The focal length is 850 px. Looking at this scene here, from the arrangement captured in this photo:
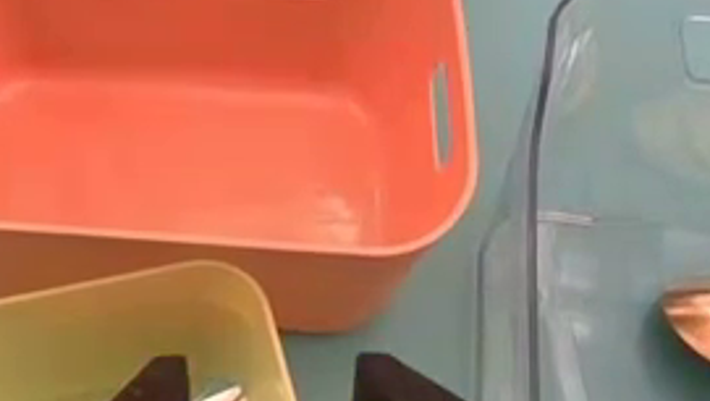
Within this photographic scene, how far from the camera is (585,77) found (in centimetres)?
34.4

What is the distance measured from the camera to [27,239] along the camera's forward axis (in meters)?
0.238

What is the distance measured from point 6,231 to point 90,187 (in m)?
0.105

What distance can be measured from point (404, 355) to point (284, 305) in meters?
0.059

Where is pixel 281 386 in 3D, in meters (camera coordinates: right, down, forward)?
(-0.021, 0.053, 0.241)

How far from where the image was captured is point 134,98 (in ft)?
1.207

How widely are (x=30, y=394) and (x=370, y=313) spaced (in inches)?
4.71

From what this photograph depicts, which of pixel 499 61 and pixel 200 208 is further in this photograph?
pixel 499 61

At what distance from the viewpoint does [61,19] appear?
34.9 cm

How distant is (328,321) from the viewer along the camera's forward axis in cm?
29.7

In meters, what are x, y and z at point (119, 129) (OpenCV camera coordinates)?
(-0.101, -0.031, 0.357)

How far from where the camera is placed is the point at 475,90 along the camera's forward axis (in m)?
0.402

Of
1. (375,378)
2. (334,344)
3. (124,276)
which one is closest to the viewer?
(375,378)

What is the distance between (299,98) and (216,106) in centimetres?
3.7

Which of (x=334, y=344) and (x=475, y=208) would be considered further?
(x=475, y=208)

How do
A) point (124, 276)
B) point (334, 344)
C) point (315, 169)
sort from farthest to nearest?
point (315, 169) > point (334, 344) > point (124, 276)

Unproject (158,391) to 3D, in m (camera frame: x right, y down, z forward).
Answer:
(-0.021, 0.021, 0.089)

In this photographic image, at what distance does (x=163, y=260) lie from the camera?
24.7 centimetres

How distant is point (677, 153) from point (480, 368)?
12.7 centimetres

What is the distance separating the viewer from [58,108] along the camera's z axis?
1.179ft

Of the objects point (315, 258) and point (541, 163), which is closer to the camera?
point (315, 258)

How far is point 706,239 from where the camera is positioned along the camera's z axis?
372 millimetres
